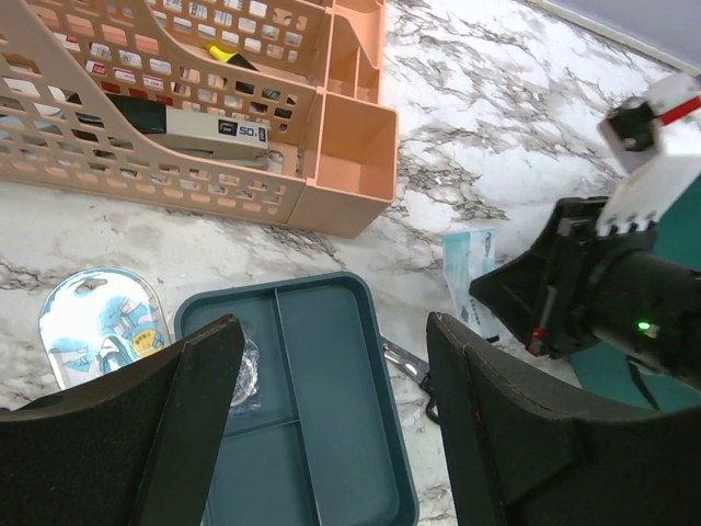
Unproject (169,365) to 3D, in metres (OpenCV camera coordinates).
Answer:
(-0.041, 0.022, 0.095)

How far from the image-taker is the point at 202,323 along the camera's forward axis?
34.0 centimetres

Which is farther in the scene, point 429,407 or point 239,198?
point 429,407

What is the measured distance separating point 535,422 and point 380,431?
0.322 m

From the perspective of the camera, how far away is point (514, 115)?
0.517m

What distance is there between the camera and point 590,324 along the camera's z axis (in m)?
0.249

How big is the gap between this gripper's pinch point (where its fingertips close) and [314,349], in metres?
0.224

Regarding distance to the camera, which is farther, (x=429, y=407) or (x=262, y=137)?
(x=429, y=407)

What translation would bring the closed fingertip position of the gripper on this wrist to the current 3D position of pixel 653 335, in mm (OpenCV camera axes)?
(158, 15, 66)

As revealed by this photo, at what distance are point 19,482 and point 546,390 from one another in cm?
8.3

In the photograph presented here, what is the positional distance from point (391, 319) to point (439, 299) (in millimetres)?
56

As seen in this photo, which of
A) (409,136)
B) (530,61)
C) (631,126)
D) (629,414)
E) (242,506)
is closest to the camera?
(629,414)

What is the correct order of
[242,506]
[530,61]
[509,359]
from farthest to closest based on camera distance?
[530,61]
[242,506]
[509,359]

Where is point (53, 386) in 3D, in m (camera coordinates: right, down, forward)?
(-0.214, 0.083, 0.302)

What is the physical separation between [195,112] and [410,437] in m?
0.324

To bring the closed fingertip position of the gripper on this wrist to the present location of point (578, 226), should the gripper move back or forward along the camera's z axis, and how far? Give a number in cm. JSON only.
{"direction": "forward", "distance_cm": 8.2}

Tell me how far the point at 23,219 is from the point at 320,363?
0.255 meters

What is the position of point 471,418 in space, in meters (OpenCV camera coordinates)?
(0.027, 0.034, 0.098)

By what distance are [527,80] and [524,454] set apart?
1.890ft

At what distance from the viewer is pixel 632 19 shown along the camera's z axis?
0.623 m

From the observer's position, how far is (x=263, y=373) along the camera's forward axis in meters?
0.346

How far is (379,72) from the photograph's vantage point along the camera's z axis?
1.356 ft

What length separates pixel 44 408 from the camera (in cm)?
6.9

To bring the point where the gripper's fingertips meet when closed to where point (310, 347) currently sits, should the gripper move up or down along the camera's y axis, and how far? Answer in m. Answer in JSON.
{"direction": "down", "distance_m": 0.049}

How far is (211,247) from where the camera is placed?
1.188 feet

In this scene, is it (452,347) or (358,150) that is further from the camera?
(358,150)

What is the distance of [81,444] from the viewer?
0.061m
